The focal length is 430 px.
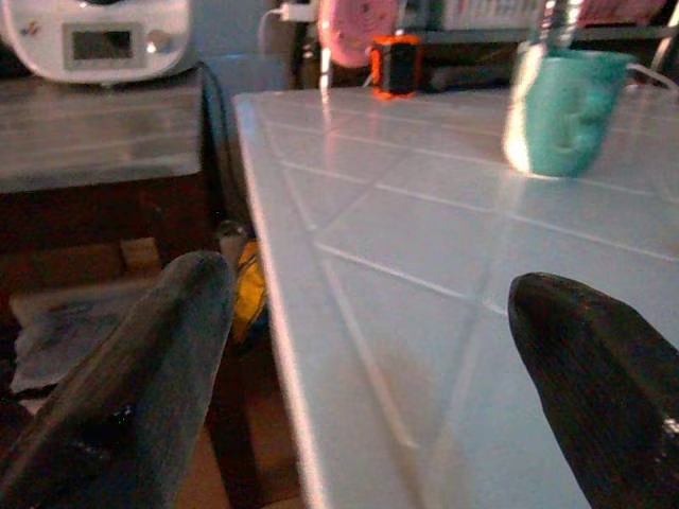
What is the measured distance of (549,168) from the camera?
35.2 centimetres

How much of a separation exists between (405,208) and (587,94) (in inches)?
6.19

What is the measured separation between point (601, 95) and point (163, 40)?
2.168 feet

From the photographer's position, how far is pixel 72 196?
1.356ft

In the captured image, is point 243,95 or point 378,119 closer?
point 378,119

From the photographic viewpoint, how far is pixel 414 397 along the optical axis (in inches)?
6.41

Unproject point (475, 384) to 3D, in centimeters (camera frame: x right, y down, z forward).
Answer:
(5.1, 5.2, 16.8)

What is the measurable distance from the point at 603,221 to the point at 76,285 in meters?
1.000

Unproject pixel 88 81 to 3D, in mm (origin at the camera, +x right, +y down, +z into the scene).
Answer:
(-408, -272, 683)

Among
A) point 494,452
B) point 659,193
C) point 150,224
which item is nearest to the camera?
point 494,452

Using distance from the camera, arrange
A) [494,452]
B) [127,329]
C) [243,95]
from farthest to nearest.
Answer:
[243,95]
[494,452]
[127,329]

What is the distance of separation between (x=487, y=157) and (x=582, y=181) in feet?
0.291

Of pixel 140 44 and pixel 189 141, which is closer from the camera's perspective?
pixel 189 141

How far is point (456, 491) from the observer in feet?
0.429

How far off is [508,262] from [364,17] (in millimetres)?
559

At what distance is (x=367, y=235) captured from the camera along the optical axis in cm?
27.6

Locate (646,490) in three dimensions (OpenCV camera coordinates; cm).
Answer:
(4.2, 3.4, 6.0)

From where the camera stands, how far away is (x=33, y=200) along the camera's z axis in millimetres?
407

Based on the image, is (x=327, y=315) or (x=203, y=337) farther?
(x=327, y=315)

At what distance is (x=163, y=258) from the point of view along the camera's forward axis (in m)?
0.486

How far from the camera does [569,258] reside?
0.820 ft

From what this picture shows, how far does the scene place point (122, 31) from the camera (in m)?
0.698
